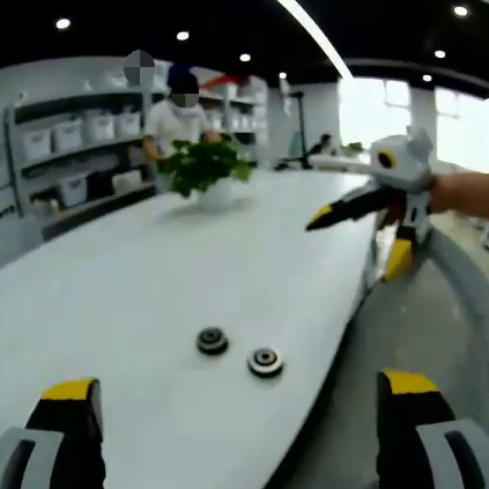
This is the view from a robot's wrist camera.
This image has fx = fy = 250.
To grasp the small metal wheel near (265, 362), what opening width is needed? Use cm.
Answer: 4.3 cm
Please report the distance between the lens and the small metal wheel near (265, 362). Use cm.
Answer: 28.1 cm
